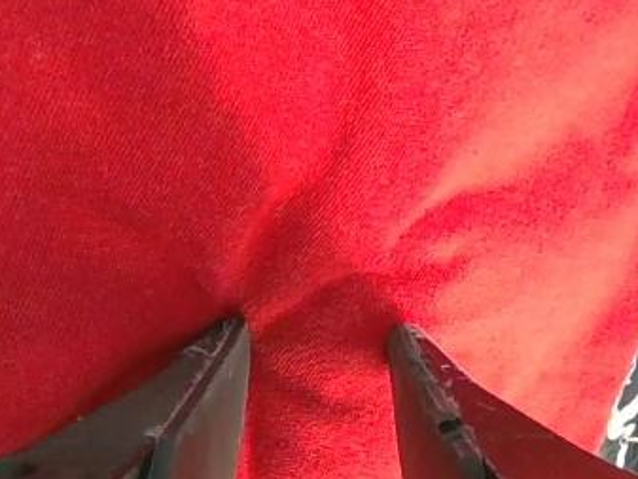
Give the depth of pixel [65, 67] relative to the camera.
1. 11.6cm
2. 5.5cm

1

quick q: pixel [252, 203] under 26cm from the cam?
1. Yes
2. No

1

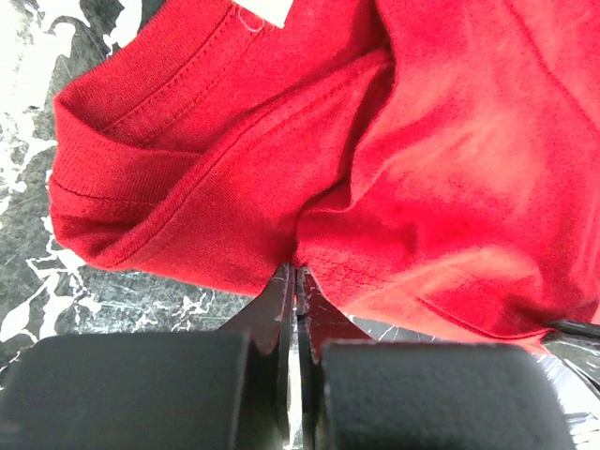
Give the depth of pixel [252, 250] relative to the camera.
1. 13.9cm
2. 9.2cm

1

quick q: pixel [95, 31] under 4cm from the cam?
1. No
2. Yes

1

